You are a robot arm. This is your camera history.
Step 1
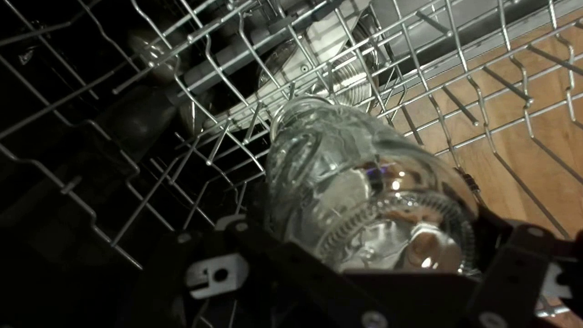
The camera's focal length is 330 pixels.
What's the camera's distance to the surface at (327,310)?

2.9 inches

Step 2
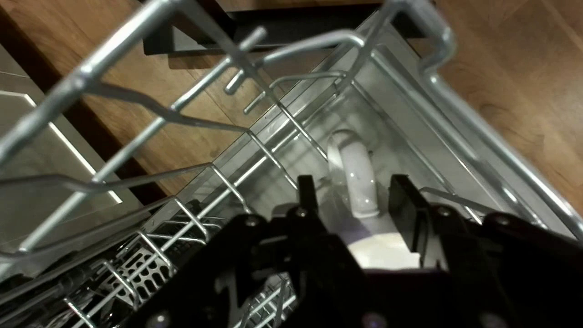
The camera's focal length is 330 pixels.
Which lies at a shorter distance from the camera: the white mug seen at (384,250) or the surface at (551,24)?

The white mug seen at (384,250)

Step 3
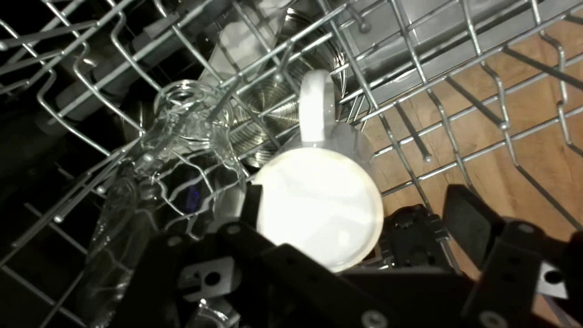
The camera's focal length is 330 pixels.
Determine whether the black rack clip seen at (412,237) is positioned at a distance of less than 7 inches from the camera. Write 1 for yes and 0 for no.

0

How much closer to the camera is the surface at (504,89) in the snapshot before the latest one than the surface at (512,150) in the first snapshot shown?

8.8 inches

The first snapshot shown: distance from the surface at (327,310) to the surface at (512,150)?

45.8 inches

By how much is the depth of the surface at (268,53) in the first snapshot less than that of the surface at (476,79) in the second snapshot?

17.5 inches

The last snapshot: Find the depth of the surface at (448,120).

10.2 inches

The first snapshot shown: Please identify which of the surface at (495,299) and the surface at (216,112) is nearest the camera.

The surface at (495,299)

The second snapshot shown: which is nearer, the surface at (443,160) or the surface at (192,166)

The surface at (192,166)

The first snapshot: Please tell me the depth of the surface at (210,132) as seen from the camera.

15.1 inches

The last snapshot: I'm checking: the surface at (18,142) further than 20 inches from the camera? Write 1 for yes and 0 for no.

0

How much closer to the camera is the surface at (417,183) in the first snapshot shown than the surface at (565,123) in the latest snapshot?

5.5 inches

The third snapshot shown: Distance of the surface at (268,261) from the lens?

3.6 inches

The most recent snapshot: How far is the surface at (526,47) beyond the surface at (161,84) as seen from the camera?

19.7 inches

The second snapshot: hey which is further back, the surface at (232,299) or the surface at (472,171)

The surface at (472,171)

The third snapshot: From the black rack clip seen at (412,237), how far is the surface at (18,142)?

12.8 inches

